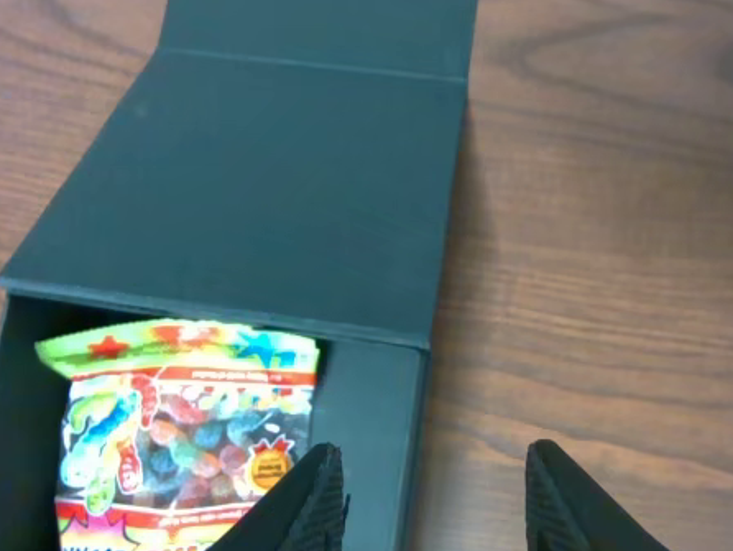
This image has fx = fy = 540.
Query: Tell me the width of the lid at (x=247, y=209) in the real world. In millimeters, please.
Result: 199 millimeters
